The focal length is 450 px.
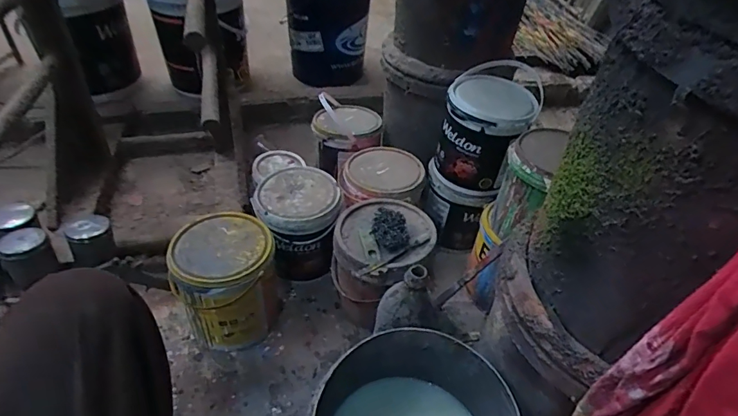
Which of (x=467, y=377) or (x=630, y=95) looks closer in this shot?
(x=630, y=95)

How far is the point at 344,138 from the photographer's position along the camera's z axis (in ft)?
3.60

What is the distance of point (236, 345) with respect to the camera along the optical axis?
0.88 metres

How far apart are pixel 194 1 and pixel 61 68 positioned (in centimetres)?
45.5

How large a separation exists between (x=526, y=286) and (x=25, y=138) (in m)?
1.32

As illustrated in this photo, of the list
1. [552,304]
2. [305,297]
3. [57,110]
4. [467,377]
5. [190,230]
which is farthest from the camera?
[57,110]

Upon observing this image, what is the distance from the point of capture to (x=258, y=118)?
1.50 m

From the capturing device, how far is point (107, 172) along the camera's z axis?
1214 mm

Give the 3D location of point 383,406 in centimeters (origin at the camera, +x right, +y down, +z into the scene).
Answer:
(2.1, 29.1, 65.8)

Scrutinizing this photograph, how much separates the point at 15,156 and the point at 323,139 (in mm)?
850

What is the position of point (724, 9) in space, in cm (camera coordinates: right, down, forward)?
(21.0, -11.7, 26.5)

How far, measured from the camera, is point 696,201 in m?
0.33

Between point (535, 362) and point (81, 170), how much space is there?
1243 mm

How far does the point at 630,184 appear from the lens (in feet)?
1.22

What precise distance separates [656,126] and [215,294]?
2.155ft

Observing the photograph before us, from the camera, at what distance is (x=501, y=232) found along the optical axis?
85.3 centimetres

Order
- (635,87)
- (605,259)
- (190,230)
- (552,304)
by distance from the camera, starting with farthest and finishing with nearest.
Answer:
(190,230)
(552,304)
(605,259)
(635,87)

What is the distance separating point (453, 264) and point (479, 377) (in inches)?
20.43

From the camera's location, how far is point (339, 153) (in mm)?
1146

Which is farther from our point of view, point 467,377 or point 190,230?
point 190,230

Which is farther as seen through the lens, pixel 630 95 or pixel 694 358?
pixel 630 95

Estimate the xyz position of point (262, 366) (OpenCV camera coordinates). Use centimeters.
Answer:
(-20.1, 29.9, 84.9)

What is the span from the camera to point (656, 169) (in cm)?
34.5
